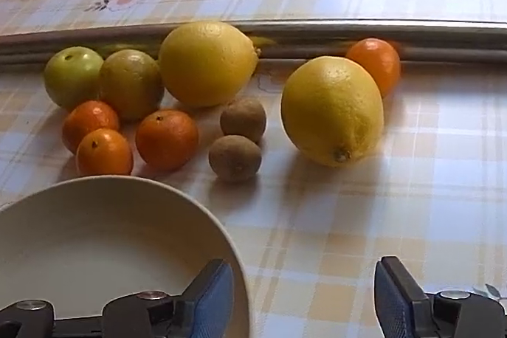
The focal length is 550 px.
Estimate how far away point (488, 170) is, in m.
0.293
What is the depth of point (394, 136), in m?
0.322
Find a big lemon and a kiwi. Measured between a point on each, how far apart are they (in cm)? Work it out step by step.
Big lemon: pixel (330, 102), depth: about 28.1 cm
Kiwi: pixel (237, 156), depth: about 30.5 cm
Difference across the image: about 5.8 cm
Depth difference = 30.5 - 28.1 = 2.4 cm
Total distance = sqrt(difference across the image^2 + depth difference^2) = sqrt(5.8^2 + 2.4^2) = 6.3 cm
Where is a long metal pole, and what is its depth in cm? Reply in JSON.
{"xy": [441, 43], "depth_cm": 34.6}
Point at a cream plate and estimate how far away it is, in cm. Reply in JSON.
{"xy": [85, 243], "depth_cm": 29.0}
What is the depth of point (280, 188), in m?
0.308
